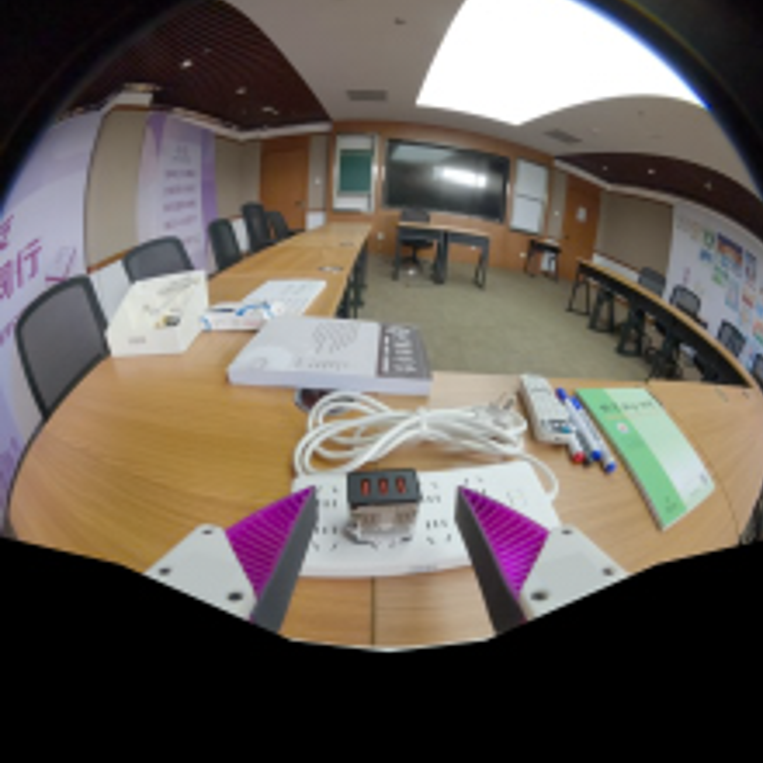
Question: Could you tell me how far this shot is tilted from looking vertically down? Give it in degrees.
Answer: 57

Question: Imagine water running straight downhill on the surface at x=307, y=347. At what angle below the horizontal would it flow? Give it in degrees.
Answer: 1

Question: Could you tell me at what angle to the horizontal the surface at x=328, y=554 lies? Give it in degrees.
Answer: 5

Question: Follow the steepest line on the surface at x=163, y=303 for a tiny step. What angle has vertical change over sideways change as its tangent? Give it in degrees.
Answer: 21

